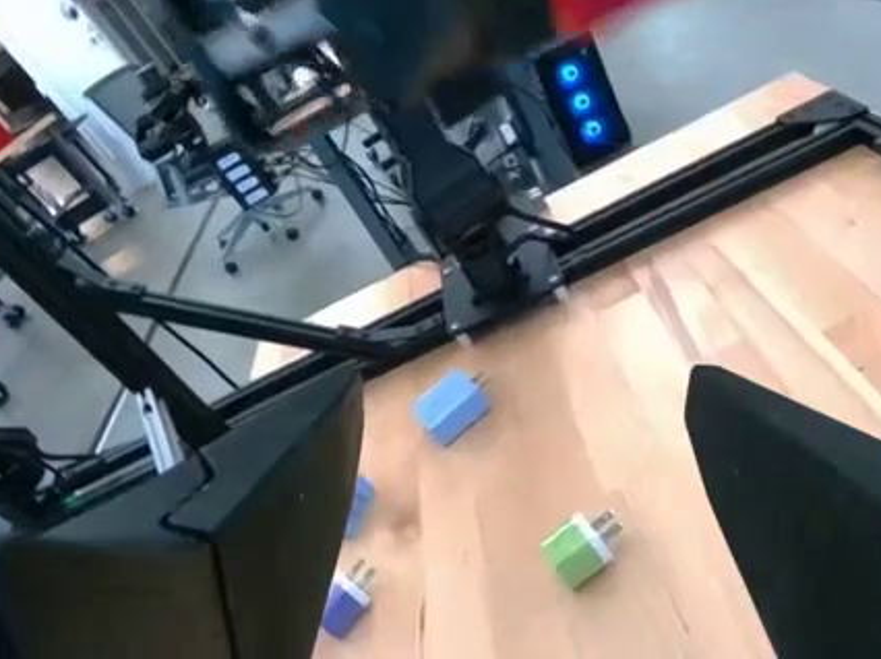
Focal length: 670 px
**Question:** Would the gripper have to move left or right to meet the green charger?
**Answer:** right

**Question:** How far must I push the gripper forward so the fingertips line up with the green charger in millimetres? No need to be exact.
**Answer:** 229 millimetres

**Question:** Find the gripper-frame vertical offset from the pointing axis to the green charger. I need it in millimetres. No need to be exact.
**Answer:** down by 242 millimetres

